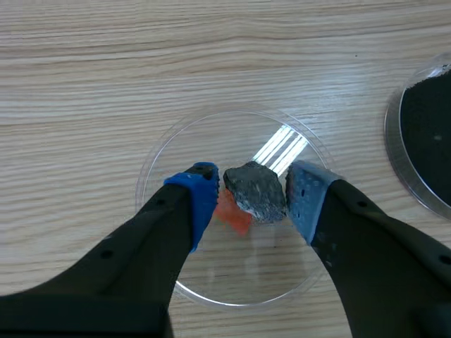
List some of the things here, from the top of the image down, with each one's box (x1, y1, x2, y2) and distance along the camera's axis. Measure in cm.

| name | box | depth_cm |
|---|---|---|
| clear petri dish | [385, 52, 451, 219] | 13.7 |
| clear dish | [385, 52, 451, 219] | 13.6 |
| black powder | [400, 72, 451, 206] | 14.1 |
| clear petri dish | [136, 105, 333, 311] | 12.5 |
| orange rock | [214, 189, 252, 236] | 13.0 |

